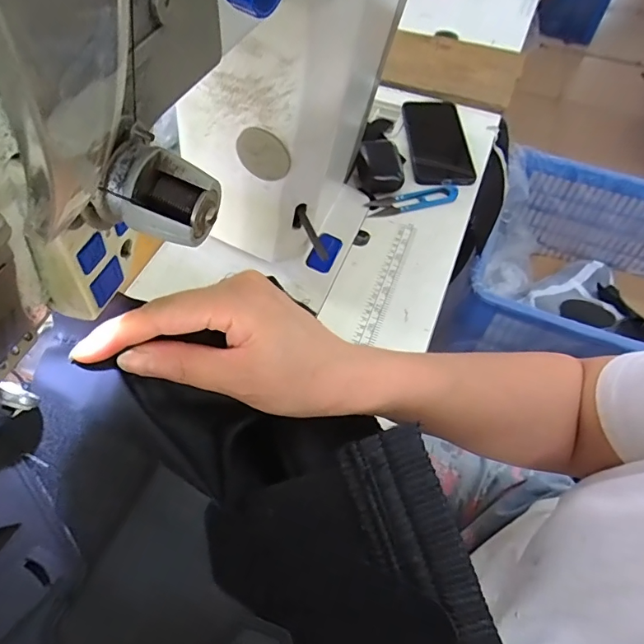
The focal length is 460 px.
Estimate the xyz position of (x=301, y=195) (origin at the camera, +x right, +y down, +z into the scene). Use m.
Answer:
(-0.018, -0.113, 0.414)

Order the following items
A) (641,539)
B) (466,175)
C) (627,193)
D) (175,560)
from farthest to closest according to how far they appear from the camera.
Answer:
(627,193) > (466,175) > (641,539) > (175,560)

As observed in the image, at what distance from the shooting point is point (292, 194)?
411 mm

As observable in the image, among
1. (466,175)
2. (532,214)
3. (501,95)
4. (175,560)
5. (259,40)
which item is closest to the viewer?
(175,560)

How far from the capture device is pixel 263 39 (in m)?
0.291

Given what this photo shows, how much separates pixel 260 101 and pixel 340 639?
1.093 ft

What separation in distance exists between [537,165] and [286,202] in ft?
2.697

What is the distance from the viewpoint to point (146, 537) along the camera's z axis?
204 millimetres

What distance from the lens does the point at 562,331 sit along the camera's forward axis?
0.733 meters

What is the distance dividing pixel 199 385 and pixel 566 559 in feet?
0.745

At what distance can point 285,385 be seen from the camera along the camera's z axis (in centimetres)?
22.7

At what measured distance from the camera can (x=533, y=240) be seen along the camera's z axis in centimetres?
113.9

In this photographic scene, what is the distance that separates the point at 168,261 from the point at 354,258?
7.88 inches

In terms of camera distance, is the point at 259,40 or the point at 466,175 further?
the point at 466,175

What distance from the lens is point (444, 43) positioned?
2.729ft

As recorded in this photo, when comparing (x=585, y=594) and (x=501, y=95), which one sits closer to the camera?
(x=585, y=594)

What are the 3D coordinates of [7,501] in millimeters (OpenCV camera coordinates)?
(-131, 74, 188)

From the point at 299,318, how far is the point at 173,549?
12.1cm

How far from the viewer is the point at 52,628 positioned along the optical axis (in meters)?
0.176

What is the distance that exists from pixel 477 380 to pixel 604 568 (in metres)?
0.119

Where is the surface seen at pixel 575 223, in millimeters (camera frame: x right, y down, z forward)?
(591, -230, 1082)

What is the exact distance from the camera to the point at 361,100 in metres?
0.722

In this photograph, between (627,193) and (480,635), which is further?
(627,193)
